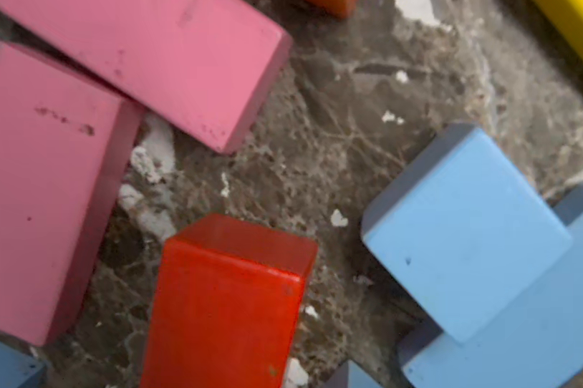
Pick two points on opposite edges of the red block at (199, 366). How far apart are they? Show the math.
Real size ~ 2.8 cm
Edges: (145, 353), (280, 387)
Size in the image = sqrt((280 - 145)**2 + (387 - 353)**2) = 139 px
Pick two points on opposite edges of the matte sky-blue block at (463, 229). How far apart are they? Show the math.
Real size ~ 3.0 cm
Edges: (402, 285), (523, 176)
Size in the image = sqrt((523 - 402)**2 + (285 - 176)**2) = 163 px
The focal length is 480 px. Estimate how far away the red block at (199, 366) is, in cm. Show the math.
Depth = focal length * real size / size in the image = 480 * 2.8 / 139 = 9.7 cm
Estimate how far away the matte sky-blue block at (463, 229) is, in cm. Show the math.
Depth = focal length * real size / size in the image = 480 * 3.0 / 163 = 8.8 cm
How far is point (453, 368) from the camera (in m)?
0.11
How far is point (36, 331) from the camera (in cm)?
11.4
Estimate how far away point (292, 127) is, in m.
0.12
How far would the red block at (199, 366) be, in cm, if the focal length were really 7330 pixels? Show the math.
Depth = focal length * real size / size in the image = 7330 * 2.8 / 139 = 147.7 cm
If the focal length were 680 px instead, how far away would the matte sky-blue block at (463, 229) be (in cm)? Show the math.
Depth = focal length * real size / size in the image = 680 * 3.0 / 163 = 12.5 cm
